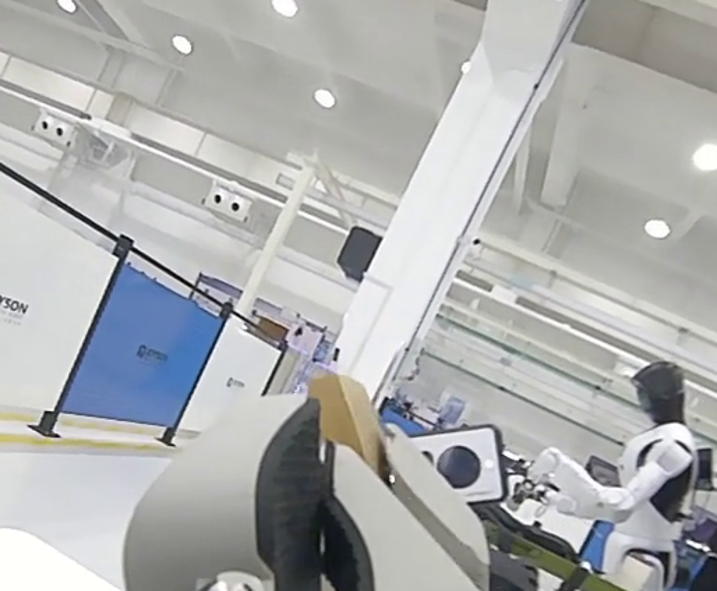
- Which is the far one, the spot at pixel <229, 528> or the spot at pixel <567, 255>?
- The spot at pixel <567, 255>, I'd say.
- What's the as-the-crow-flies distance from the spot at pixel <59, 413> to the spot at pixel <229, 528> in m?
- Estimated: 3.97 m.
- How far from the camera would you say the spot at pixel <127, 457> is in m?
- About 3.91 m.
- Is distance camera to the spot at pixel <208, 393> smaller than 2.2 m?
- Nope.
